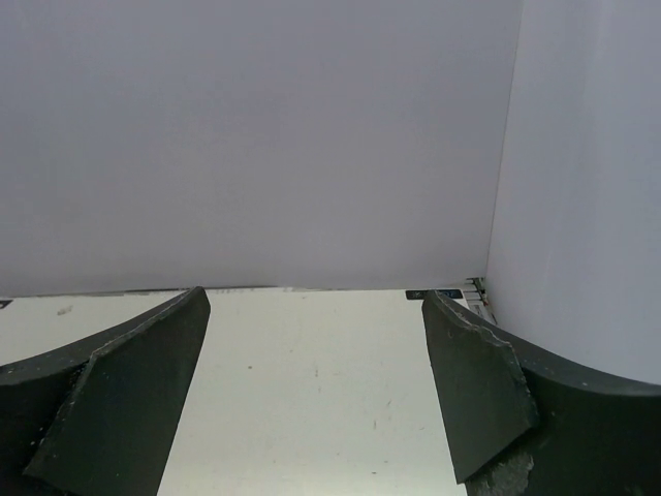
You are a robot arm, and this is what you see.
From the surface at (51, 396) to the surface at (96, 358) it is 16 millimetres.
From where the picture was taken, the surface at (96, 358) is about 83 millimetres away.
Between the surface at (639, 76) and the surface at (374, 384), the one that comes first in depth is the surface at (639, 76).
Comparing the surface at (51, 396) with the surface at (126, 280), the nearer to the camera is the surface at (51, 396).
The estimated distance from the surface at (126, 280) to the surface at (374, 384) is 634 millimetres.
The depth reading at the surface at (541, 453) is 67 millimetres.
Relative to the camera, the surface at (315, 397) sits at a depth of 602 millimetres.
